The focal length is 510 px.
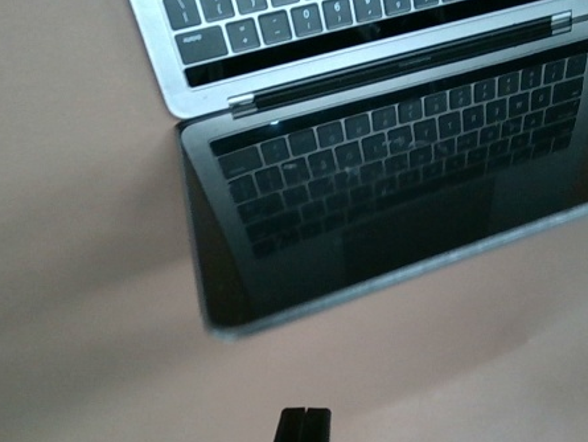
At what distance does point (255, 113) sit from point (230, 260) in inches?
6.34

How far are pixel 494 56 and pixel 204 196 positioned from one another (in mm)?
204

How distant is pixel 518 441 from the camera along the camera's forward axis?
47.2 cm

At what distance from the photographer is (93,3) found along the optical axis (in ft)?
0.923

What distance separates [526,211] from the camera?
141 millimetres

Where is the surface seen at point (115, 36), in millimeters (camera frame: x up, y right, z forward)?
(99, -95, 288)

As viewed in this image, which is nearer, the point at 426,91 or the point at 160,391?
the point at 426,91

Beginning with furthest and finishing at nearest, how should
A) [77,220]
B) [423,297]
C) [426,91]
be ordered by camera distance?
[423,297]
[77,220]
[426,91]

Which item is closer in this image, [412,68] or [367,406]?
[412,68]

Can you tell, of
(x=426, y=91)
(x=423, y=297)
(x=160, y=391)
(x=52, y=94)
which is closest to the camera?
(x=426, y=91)

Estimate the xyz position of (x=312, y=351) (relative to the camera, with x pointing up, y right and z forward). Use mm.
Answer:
(-98, 14, 383)

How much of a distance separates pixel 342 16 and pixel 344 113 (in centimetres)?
7.7

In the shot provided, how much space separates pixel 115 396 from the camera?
359 mm

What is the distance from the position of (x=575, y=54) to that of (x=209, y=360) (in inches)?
11.82

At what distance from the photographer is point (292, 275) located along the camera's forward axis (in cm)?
14.0

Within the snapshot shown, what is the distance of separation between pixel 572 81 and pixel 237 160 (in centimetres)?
16.0

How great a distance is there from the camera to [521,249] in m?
0.396

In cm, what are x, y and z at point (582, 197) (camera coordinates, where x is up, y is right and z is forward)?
(0.7, 8.2, 14.0)

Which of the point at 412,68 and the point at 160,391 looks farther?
the point at 160,391

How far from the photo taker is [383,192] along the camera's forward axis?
0.566 feet

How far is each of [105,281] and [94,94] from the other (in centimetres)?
11.4

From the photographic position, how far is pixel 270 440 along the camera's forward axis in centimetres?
40.1

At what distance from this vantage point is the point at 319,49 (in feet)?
1.008
